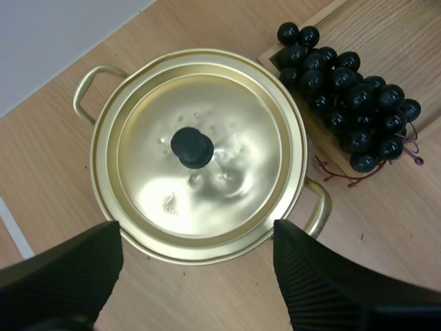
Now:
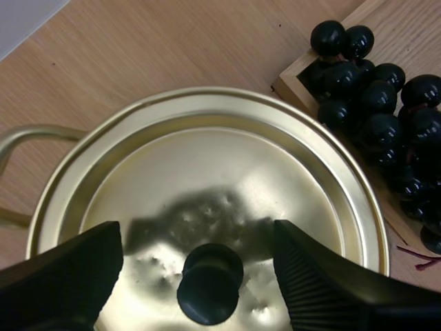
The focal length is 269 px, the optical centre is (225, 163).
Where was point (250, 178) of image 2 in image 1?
[224, 102]
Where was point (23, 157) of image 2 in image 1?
[89, 111]
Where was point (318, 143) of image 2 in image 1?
[266, 82]
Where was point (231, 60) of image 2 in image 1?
hidden
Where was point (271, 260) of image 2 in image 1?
[230, 148]
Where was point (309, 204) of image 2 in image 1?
[259, 118]
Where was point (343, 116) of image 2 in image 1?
[294, 77]
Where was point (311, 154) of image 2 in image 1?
[262, 88]
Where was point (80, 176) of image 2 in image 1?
[127, 95]
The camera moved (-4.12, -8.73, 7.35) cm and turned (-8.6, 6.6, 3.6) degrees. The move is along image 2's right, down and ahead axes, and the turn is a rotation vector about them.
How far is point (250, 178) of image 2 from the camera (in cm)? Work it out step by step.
Match in image 1: (224, 102)
Lens distortion: small
Without the rotation = (224, 102) rotated by (8.6, -6.6, -3.6) degrees = (187, 58)
Shift in y = 58 - 178 = -120 px
Pixels from centre = 58 - 163 = -105 px
Depth = (focal length * move down - pixels from centre * move ahead) / shift = (269 * (-8.73) - (-105) * 7.35) / (-120) = (-2348.37 - (-771.75)) / (-120) = -1576.62 / (-120) = 13.1 cm
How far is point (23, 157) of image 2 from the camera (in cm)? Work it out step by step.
Match in image 1: (89, 111)
Lens distortion: small
Without the rotation = (89, 111) rotated by (8.6, -6.6, -3.6) degrees = (36, 73)
Shift in y = 73 - 157 = -84 px
Pixels from centre = 73 - 163 = -90 px
Depth = (focal length * move down - pixels from centre * move ahead) / shift = (269 * (-8.73) - (-90) * 7.35) / (-84) = (-2348.37 - (-661.5)) / (-84) = -1686.87 / (-84) = 20.1 cm
